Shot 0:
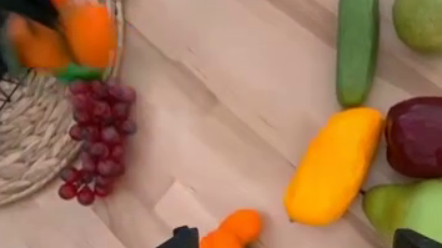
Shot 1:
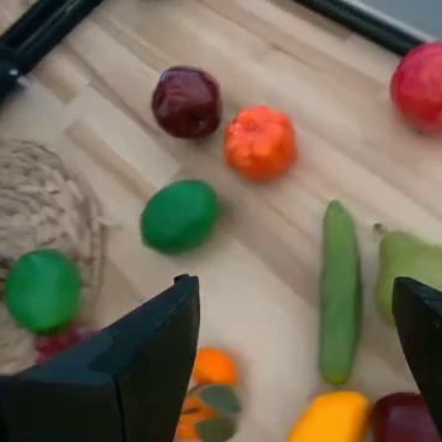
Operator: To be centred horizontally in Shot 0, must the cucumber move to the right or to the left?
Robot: left
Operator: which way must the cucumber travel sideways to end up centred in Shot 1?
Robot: left
